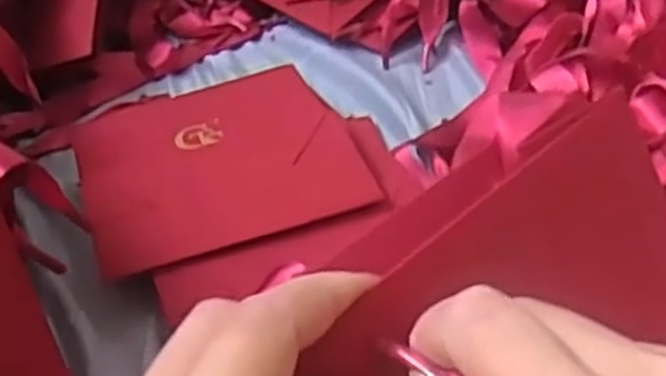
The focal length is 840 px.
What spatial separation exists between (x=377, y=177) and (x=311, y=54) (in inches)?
7.55

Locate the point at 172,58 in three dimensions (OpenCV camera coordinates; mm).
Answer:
(-117, -94, 606)

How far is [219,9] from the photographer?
0.66 metres

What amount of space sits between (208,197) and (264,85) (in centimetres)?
10.9

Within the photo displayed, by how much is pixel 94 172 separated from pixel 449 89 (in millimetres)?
242

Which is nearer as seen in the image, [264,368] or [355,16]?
[264,368]

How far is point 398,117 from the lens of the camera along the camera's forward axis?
1.668 ft

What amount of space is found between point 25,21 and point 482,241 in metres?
0.41

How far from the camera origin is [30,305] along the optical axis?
26.6 cm

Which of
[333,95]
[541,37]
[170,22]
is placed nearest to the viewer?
[541,37]

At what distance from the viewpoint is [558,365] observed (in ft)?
0.58

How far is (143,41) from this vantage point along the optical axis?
62.5 centimetres

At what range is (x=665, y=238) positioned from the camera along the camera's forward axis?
258 millimetres

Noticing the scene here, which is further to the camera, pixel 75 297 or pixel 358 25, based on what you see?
pixel 358 25

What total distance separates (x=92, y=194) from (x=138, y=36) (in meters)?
0.24

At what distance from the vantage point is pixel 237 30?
0.64 metres

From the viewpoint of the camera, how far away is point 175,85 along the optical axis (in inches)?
22.84

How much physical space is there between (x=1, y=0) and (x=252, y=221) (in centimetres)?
24.9

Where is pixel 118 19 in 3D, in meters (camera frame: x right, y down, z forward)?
(-0.160, -0.126, 0.621)

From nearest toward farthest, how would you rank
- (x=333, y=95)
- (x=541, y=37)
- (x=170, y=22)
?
(x=541, y=37) < (x=333, y=95) < (x=170, y=22)

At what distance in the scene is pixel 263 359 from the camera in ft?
0.59

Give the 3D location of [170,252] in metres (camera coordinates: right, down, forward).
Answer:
(-0.076, 0.030, 0.389)

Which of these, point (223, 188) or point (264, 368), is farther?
point (223, 188)
